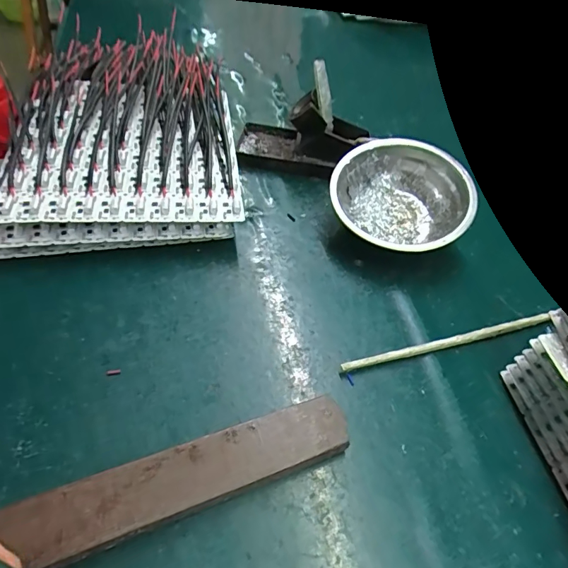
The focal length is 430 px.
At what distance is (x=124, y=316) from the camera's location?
32.2 centimetres

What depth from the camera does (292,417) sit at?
0.27 metres

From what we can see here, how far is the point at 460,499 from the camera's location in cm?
26.3

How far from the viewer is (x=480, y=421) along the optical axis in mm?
298

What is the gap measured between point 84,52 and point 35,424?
1.420 ft

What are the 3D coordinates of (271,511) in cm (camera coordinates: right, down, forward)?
(-0.7, 13.1, 24.8)

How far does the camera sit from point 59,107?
0.42 m

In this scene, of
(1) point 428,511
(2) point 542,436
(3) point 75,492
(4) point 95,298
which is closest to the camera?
(3) point 75,492

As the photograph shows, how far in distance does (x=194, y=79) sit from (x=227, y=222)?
21.1 centimetres

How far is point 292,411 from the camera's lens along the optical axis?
0.27m

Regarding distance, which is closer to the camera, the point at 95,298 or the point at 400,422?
the point at 400,422

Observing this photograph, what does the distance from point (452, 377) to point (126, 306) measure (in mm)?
249

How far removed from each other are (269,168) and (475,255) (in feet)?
0.75

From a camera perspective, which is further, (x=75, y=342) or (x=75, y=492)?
(x=75, y=342)

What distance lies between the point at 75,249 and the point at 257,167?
0.678ft

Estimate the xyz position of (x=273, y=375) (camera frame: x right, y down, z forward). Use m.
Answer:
(-0.008, 0.065, 0.306)

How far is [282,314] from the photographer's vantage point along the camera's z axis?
340 mm

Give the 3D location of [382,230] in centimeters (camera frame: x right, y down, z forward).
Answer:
(9.5, -5.1, 41.6)

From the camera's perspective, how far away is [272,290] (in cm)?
35.4

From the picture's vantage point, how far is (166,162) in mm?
391

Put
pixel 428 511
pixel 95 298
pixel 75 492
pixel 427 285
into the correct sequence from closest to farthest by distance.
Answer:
pixel 75 492
pixel 428 511
pixel 95 298
pixel 427 285

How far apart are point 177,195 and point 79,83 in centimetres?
20.2

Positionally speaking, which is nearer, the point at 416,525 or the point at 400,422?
the point at 416,525
